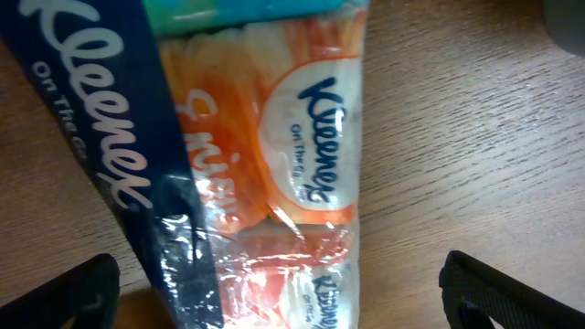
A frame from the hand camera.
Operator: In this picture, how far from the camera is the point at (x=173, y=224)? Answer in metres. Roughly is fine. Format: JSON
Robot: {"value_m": 0.07}
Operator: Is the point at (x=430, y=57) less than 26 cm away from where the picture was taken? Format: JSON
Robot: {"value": true}
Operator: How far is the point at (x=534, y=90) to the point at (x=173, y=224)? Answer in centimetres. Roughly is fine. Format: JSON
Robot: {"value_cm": 16}
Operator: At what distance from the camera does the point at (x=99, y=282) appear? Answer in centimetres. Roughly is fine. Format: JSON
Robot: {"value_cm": 8}
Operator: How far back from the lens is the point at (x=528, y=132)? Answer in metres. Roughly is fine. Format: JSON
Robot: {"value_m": 0.14}
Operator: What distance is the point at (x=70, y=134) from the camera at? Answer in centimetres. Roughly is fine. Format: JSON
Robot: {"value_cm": 6}
